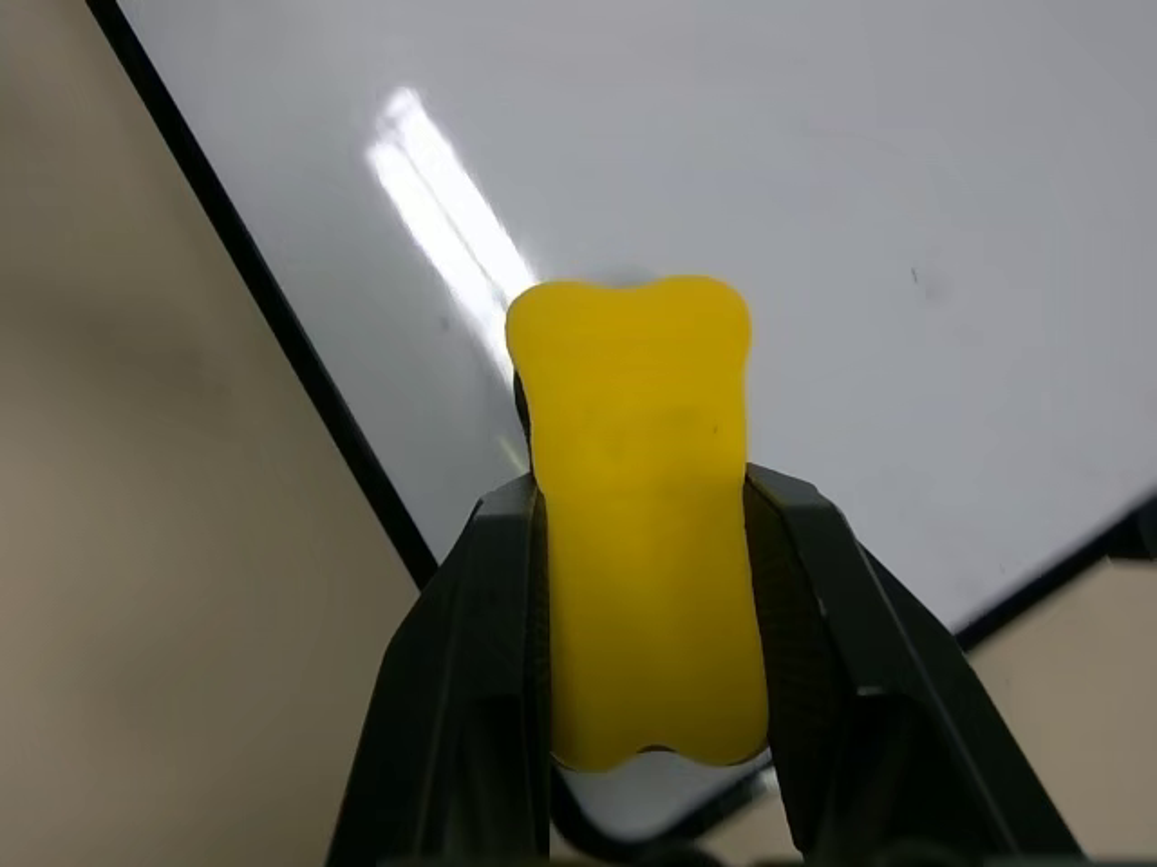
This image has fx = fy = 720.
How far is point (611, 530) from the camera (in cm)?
9.1
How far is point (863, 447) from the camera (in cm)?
11.9
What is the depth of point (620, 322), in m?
0.100
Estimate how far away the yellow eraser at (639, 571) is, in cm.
9.5
